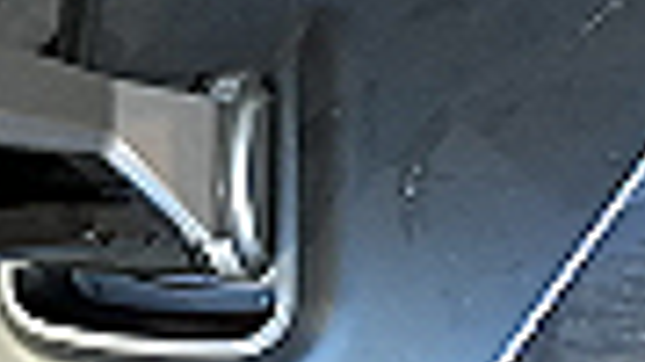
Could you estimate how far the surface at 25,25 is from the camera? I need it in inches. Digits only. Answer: 18.6
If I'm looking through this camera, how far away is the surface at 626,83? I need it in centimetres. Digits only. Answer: 38.1
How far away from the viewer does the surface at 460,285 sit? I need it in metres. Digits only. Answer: 0.382
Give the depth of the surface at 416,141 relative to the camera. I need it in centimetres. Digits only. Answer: 40.0
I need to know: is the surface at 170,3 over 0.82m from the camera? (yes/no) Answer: no
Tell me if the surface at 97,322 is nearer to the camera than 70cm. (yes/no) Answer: yes
